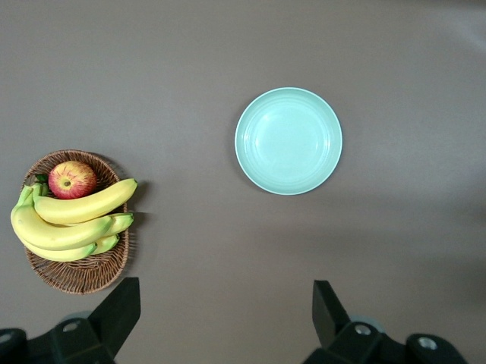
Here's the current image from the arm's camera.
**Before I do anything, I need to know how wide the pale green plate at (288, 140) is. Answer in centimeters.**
19.8

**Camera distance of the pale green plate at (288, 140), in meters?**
0.564

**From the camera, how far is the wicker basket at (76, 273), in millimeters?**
582

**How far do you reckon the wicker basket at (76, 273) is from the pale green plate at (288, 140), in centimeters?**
49.4

